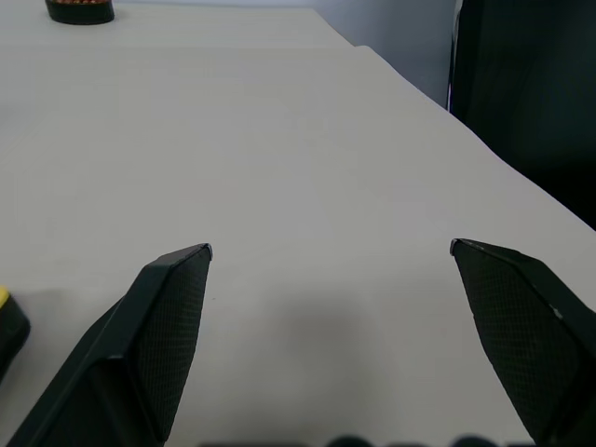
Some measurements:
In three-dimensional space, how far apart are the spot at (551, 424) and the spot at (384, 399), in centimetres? 6.1 cm
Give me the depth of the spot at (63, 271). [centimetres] 15.9 cm
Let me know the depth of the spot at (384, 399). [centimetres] 11.9 cm
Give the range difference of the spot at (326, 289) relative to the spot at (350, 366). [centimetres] 2.4 cm
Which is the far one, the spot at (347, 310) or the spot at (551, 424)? the spot at (347, 310)
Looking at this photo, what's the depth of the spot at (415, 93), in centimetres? 36.2 cm
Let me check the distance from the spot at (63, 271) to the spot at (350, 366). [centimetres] 12.8 cm
